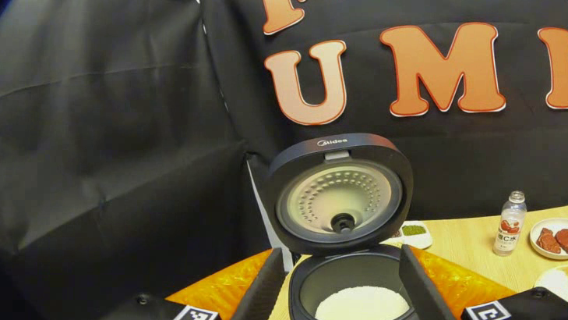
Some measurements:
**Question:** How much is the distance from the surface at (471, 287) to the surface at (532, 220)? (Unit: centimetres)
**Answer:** Approximately 77.2 centimeters.

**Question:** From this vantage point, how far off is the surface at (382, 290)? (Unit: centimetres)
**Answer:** Approximately 42.1 centimeters.

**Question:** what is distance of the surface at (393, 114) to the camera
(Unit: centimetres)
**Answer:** Approximately 67.7 centimeters.

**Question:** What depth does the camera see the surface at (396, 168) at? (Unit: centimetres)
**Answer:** Approximately 31.8 centimeters.

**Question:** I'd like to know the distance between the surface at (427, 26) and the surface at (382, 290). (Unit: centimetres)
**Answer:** Approximately 77.6 centimeters.

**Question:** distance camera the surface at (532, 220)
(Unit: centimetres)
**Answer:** Approximately 44.7 centimeters.

